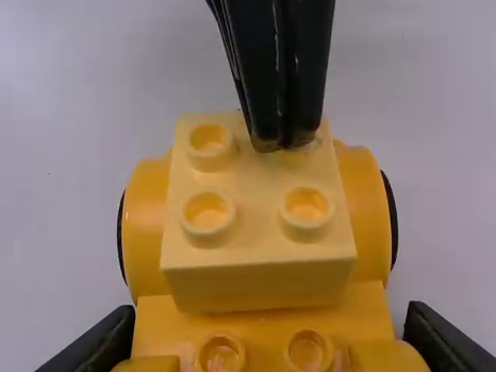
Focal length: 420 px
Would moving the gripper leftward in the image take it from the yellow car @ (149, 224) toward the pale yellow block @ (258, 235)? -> No.
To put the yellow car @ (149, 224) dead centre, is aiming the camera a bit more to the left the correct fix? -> Yes.
